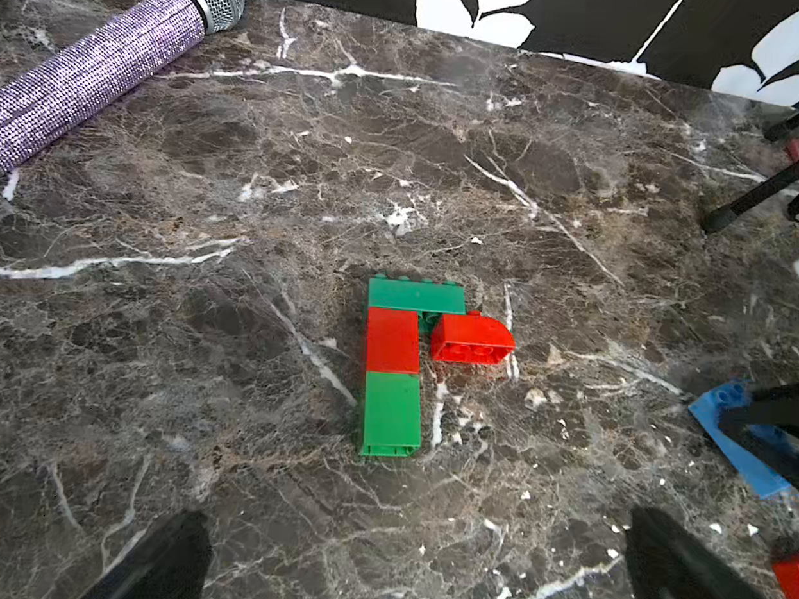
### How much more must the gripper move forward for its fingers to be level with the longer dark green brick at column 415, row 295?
18.1 cm.

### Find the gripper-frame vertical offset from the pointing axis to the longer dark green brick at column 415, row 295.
Down: 4.3 cm.

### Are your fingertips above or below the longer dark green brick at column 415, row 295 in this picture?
Below.

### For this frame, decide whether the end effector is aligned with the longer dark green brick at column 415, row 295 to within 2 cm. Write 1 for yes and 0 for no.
0

